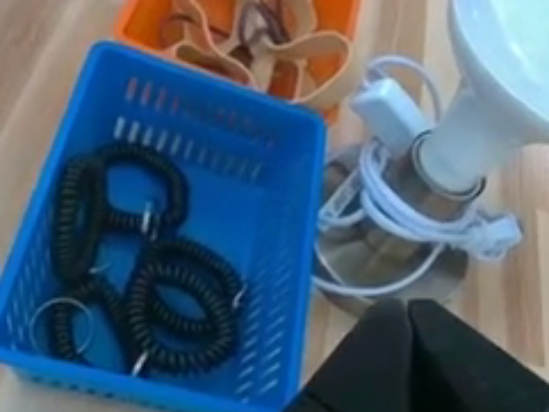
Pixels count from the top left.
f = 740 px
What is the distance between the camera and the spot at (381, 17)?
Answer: About 52.0 centimetres
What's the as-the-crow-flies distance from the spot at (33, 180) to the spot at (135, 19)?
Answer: About 9.3 centimetres
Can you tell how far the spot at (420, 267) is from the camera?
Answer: About 36.7 centimetres
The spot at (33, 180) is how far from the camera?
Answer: About 36.0 centimetres
